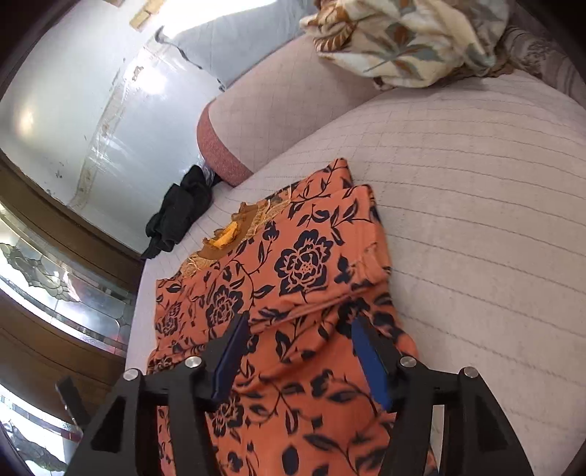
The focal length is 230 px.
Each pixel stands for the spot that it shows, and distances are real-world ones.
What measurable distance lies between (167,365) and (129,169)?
87.9 centimetres

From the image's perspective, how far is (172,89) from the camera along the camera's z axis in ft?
1.686

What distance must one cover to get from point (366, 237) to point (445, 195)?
3.77 inches

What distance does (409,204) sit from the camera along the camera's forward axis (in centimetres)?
20.1

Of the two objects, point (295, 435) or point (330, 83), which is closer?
point (295, 435)

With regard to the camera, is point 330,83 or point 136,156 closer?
point 330,83

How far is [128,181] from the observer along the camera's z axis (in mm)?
763

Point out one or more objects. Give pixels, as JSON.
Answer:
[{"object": "cream floral blanket", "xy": [403, 40]}]

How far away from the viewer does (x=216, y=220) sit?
483 mm

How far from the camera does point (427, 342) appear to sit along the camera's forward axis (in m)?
0.134

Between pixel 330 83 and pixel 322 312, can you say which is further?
pixel 330 83

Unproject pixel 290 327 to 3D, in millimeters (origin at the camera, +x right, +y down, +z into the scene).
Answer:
(-6, 69, 210)

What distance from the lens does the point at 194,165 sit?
21.10 inches

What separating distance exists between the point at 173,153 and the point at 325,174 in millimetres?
764

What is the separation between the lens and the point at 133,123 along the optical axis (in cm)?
57.1

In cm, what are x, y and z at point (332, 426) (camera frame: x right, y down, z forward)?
(2.6, 12.7, 13.0)

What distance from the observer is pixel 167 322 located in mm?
345

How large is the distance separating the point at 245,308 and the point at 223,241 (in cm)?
17.1
